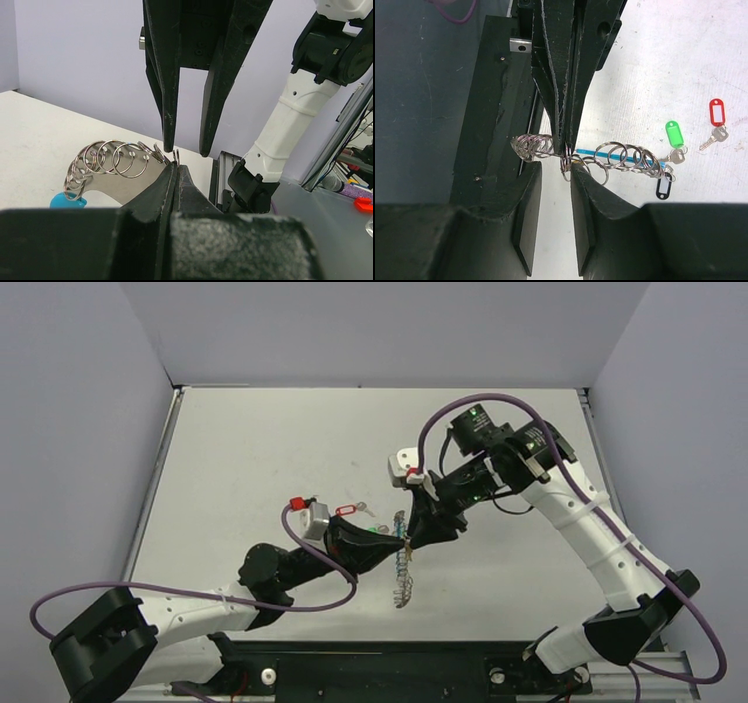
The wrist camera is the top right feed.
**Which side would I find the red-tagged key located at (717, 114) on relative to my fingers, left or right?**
Confirmed: right.

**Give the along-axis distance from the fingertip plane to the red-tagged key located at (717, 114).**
Estimated 0.21 metres.

